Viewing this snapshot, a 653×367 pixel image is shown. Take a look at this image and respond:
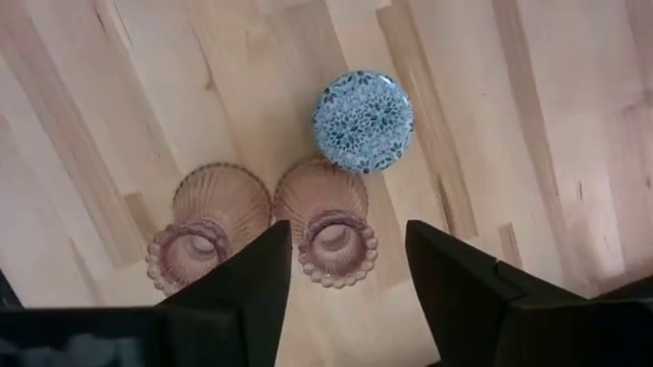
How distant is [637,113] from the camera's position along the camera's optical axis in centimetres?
26.1

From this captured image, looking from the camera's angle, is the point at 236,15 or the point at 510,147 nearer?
the point at 236,15

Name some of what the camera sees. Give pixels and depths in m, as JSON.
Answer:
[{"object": "blue holder", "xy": [364, 121], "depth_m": 0.199}]

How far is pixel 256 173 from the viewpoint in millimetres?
237

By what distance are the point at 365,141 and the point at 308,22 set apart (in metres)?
0.095

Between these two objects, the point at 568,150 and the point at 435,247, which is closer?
the point at 435,247

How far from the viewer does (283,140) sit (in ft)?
0.773

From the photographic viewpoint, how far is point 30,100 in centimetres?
21.6

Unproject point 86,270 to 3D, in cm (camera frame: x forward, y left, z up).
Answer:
(23.5, 17.1, -6.3)

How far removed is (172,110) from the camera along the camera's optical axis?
22.5cm

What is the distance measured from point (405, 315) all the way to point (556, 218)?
14.6 cm

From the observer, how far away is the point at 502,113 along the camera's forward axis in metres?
0.250

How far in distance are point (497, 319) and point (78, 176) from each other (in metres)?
0.262

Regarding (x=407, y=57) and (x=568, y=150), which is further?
(x=568, y=150)

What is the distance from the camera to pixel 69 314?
35 millimetres

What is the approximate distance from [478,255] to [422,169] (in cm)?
17.5

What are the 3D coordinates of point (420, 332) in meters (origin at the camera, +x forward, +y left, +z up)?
(0.270, -0.078, -0.123)

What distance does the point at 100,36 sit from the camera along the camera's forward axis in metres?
0.214
